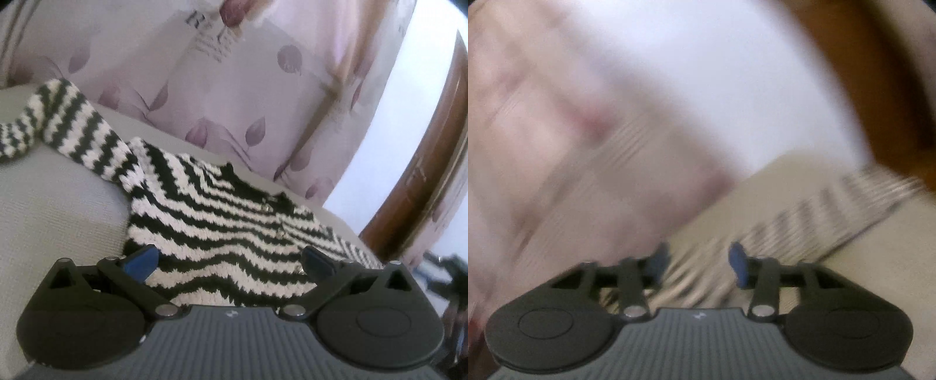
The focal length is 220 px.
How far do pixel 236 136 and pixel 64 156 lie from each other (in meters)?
0.45

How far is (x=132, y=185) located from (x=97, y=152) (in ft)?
0.23

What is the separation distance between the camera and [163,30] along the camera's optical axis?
37.0cm

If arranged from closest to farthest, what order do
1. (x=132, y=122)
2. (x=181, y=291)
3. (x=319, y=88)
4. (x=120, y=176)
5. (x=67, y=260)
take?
(x=67, y=260) → (x=181, y=291) → (x=120, y=176) → (x=132, y=122) → (x=319, y=88)

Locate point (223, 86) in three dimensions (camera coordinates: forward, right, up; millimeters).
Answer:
(490, -27, 266)

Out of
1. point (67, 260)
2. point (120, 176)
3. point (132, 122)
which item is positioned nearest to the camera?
point (67, 260)

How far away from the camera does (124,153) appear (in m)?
0.25

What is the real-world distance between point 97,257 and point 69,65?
511 mm

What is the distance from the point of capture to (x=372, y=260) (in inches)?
20.73

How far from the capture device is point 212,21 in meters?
0.38

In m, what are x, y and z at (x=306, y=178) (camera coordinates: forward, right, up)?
(0.695, 0.246, 0.051)

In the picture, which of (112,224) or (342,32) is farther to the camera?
(342,32)

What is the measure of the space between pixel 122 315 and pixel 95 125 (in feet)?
0.89

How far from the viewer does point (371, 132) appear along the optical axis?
65.2 centimetres

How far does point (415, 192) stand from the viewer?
0.86 metres

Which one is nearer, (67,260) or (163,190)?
(67,260)

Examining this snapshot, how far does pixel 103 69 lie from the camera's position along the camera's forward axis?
38.1 cm

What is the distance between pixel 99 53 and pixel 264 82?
0.43 meters

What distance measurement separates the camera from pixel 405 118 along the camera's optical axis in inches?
24.57

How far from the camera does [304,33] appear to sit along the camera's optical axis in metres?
0.44

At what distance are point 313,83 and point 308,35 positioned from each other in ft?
0.48

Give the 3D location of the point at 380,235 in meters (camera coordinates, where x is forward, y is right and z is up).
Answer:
(0.970, 0.811, -0.232)
